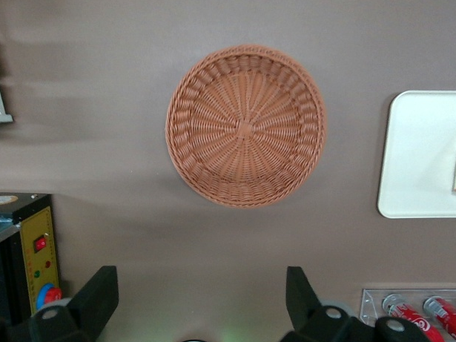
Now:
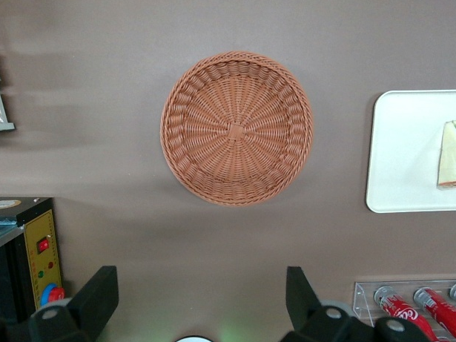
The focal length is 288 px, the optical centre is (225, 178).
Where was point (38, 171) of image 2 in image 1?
[37, 165]
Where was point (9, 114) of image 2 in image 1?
[7, 106]
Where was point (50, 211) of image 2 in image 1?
[48, 208]
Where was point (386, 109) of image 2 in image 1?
[403, 110]
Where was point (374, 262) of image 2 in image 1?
[384, 268]
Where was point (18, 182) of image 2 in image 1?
[15, 177]
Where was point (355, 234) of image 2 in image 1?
[365, 240]
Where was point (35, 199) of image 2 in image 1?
[32, 196]
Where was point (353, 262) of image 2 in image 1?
[361, 269]
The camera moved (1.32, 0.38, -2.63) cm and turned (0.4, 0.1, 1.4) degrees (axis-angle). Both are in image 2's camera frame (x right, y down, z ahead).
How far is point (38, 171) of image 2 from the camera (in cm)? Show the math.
Match in image 1: (37, 165)
Lens distortion: small
With the camera's turn undone = (37, 165) rotated by (-0.4, -0.1, -1.4) degrees = (36, 172)
Shift in x = 36 - 38 = -2 px, too small to triangulate
Depth: about 60.8 cm
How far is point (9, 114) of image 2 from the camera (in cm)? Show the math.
Match in image 1: (7, 106)
Lens distortion: small
With the camera's turn undone = (7, 106) rotated by (-0.4, -0.1, -1.4) degrees = (5, 113)
Shift in x = 5 - 9 = -4 px, too small to triangulate
Depth: about 58.1 cm
